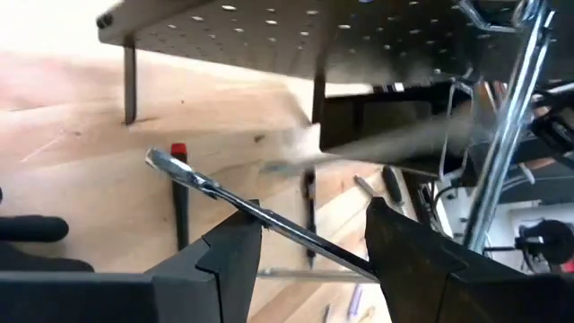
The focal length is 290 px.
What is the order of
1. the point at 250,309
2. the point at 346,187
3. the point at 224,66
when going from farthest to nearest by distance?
the point at 346,187
the point at 224,66
the point at 250,309

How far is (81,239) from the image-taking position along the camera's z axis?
8.15 inches

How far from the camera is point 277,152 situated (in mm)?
371

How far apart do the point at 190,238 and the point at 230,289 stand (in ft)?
0.708

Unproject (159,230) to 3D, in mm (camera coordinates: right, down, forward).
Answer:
(-110, 56, 246)

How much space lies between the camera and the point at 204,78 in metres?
0.316

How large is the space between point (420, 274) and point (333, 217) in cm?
35.7

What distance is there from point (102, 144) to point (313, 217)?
0.841 feet

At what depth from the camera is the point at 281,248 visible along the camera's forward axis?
338mm

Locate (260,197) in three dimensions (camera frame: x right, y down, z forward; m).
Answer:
(-0.032, 0.039, 0.333)

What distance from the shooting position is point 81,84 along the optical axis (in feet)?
0.752

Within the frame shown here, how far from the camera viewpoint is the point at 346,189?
0.462 meters

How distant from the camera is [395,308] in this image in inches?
3.21

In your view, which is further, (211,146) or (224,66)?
(224,66)

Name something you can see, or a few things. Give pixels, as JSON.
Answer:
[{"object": "slim silver wrench shaft", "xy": [242, 205]}]

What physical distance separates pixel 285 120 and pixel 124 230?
237 millimetres

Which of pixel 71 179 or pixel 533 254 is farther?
pixel 533 254

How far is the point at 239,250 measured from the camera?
2.80 inches
